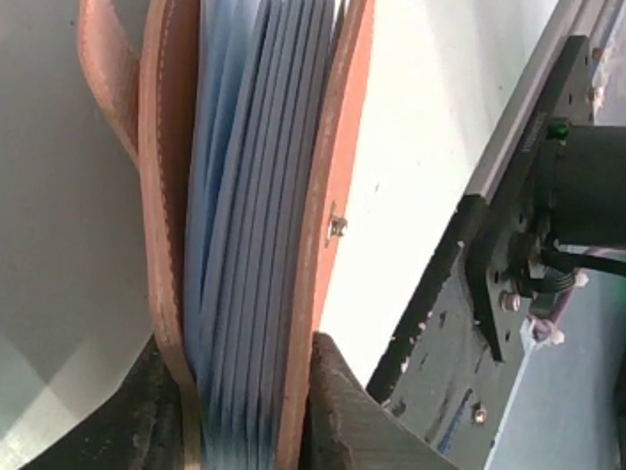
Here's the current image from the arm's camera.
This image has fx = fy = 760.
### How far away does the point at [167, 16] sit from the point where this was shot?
About 137 millimeters.

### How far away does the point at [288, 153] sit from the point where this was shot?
About 122 millimeters.

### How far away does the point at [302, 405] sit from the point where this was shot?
About 103 millimeters.

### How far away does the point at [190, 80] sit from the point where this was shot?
About 139 millimeters.

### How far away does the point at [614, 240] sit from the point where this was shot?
About 381 millimeters.

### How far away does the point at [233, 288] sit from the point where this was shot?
About 115 millimeters.

